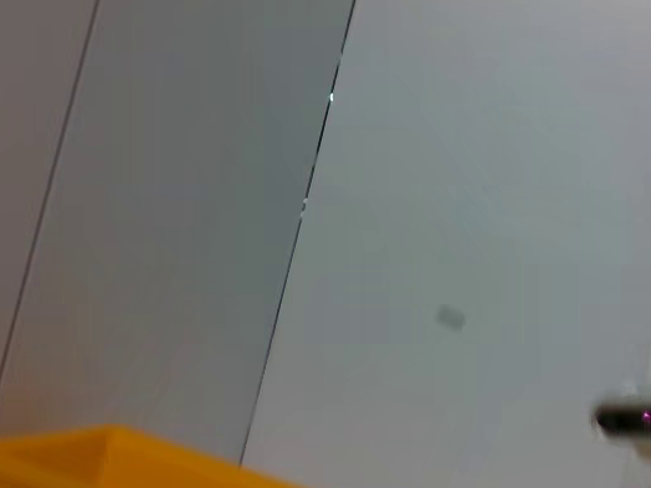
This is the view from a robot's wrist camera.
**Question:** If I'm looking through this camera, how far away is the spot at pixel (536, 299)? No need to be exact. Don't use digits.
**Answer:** Eighty-one centimetres

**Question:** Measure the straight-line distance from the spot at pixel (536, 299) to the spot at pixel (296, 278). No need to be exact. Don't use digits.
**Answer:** Twenty-seven centimetres

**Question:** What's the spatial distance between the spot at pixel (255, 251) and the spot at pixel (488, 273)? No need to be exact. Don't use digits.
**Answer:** Twenty-six centimetres

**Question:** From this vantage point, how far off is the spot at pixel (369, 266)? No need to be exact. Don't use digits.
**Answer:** Eighty-seven centimetres

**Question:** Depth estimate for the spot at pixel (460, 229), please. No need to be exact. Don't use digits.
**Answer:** Eighty-four centimetres

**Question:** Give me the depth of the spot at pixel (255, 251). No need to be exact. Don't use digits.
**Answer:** Eighty-one centimetres

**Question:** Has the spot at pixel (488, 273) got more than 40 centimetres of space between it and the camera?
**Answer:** Yes

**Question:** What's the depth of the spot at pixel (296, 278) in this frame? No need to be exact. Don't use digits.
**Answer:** Eighty-nine centimetres

